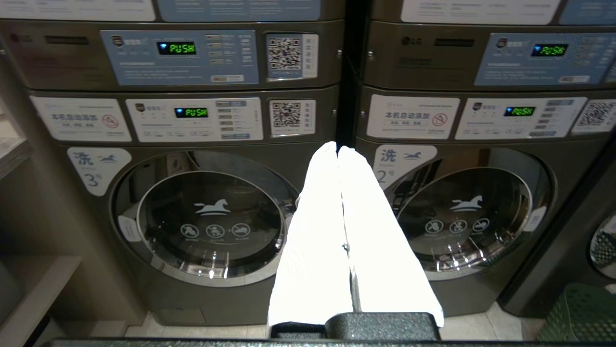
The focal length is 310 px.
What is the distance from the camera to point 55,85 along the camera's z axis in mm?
641

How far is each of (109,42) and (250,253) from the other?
0.682 meters

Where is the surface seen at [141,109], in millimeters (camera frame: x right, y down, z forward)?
(-351, -144, 671)

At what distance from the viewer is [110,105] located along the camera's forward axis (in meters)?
0.666

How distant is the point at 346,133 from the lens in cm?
81.4

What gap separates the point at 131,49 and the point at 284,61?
288 mm

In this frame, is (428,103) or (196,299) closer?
(428,103)

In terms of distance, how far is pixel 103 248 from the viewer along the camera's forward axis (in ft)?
3.264

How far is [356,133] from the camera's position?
2.524ft

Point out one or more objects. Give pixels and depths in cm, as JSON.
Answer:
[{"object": "green laundry basket", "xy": [577, 313], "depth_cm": 104.1}]

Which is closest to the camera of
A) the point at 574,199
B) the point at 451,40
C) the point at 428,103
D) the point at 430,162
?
the point at 451,40

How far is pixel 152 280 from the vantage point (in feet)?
3.529

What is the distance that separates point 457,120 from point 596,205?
58.9 cm

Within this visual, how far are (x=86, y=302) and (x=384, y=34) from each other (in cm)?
134.0

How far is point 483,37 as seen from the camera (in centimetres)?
60.4

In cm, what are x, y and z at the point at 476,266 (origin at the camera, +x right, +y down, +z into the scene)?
(58.8, 30.9, 108.4)

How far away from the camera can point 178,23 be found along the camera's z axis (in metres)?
0.569

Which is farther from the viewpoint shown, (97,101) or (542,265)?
(542,265)
